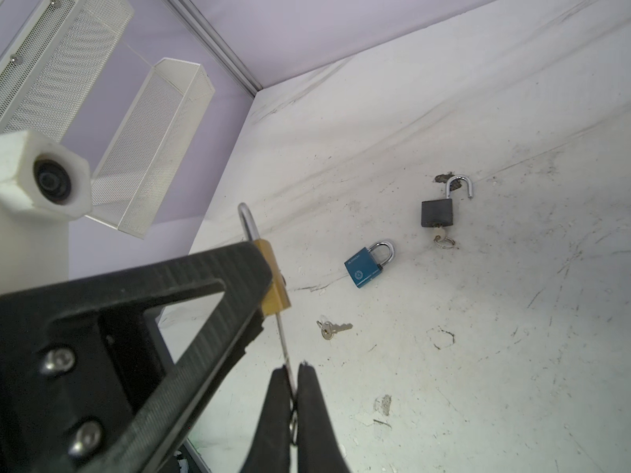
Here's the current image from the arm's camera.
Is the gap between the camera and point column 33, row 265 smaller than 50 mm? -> no
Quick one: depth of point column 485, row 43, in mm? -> Estimated at 375 mm.
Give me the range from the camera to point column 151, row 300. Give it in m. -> About 0.082 m from the camera.
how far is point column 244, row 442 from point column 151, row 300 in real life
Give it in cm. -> About 36.6 cm.
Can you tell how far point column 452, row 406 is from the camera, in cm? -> Somewhere near 25.7 cm.
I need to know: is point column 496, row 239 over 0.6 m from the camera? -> no
